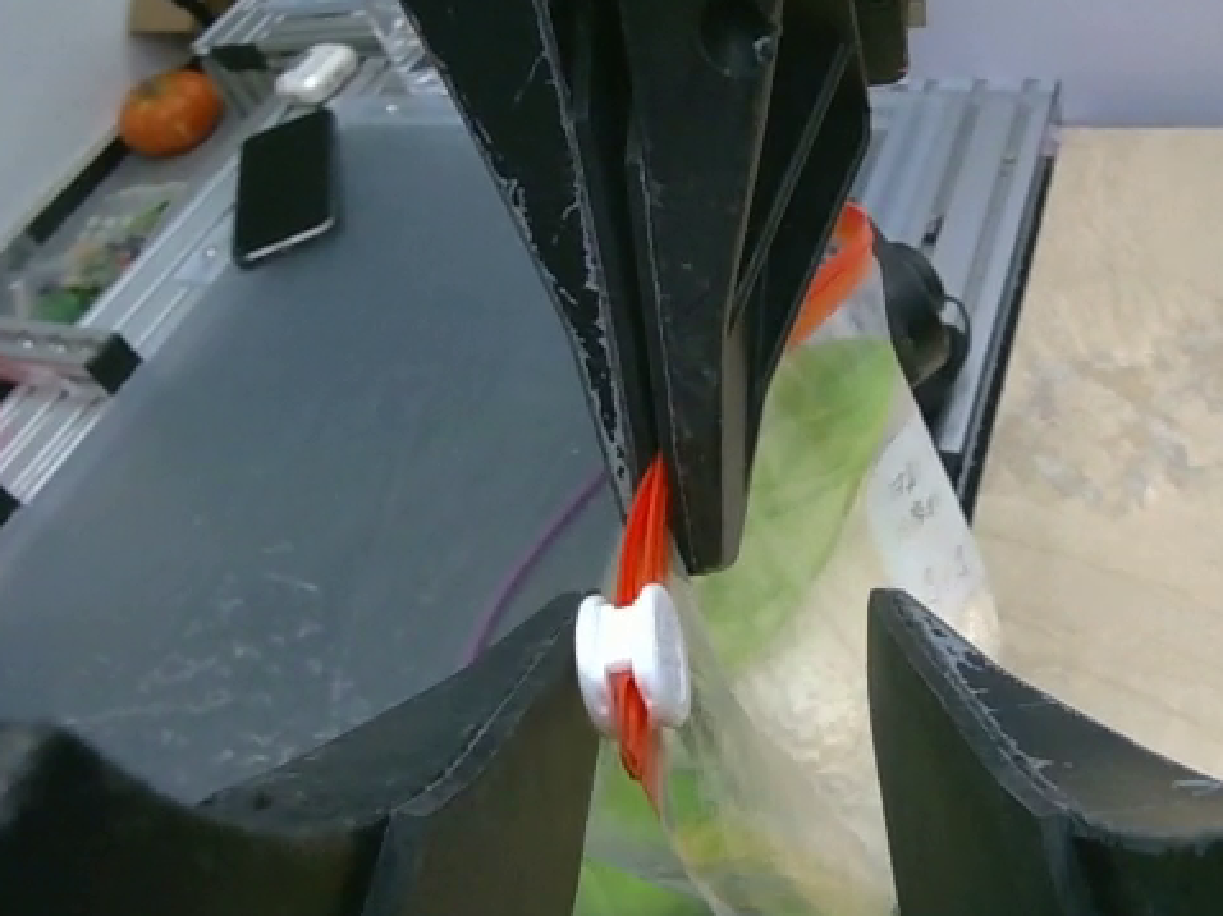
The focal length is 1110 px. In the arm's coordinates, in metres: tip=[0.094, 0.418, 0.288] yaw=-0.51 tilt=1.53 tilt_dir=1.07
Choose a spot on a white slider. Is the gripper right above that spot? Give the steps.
White slider: pixel (633, 653)
Going straight down, the gripper lands: below the image
Offset right in the image ≈ -0.005 m
Offset up in the image ≈ -0.018 m, ignoring height (the point only appears above the landing spot because of the viewpoint)
Image right, in the arm's axes = (cos(yaw), sin(yaw)) = (cos(-0.51), sin(-0.51)) = (0.873, -0.488)
Image up, in the arm's axes = (-sin(yaw), cos(yaw)) = (0.488, 0.873)
Move = offset right × image right + offset up × image up = -0.005 × (0.873, -0.488) + (-0.018) × (0.488, 0.873) = (-0.013, -0.013) m
Goal = tip + move = (0.094, 0.418) + (-0.013, -0.013) = (0.081, 0.405) m
Distance to move = √((-0.013)² + (-0.013)²) = 0.018 m
Lined up (within 0.02 m)? 0.018 < 0.02, so yes
